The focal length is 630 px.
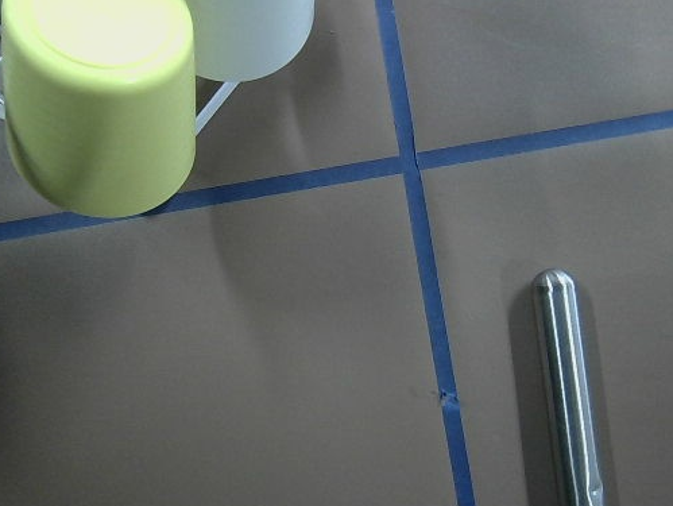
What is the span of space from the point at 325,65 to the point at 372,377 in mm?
174

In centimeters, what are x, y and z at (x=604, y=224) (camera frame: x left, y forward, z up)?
(-14.9, 34.5, 1.6)

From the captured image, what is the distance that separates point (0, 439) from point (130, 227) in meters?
0.138

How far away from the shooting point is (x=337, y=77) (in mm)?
351

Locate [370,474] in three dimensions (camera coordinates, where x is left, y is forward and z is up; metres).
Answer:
(-0.019, 0.344, -0.123)

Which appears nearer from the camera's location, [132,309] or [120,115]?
[120,115]

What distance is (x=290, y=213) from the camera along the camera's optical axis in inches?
13.74

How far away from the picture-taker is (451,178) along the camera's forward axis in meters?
0.348

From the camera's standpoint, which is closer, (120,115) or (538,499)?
(120,115)

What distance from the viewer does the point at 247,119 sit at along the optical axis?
1.152 ft

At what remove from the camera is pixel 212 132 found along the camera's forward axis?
35.1 cm

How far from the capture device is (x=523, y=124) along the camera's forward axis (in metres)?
0.348

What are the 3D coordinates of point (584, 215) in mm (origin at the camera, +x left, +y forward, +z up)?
(-138, 346, 21)

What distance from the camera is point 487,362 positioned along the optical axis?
345 mm

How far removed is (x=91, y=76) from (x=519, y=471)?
0.950 ft

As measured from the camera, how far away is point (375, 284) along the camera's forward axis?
0.347 m

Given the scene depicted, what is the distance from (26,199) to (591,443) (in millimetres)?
334

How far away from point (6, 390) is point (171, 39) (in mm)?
242

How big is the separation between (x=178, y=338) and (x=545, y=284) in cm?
20.2

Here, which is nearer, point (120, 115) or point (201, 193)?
point (120, 115)

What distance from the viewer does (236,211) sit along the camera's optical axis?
350 millimetres
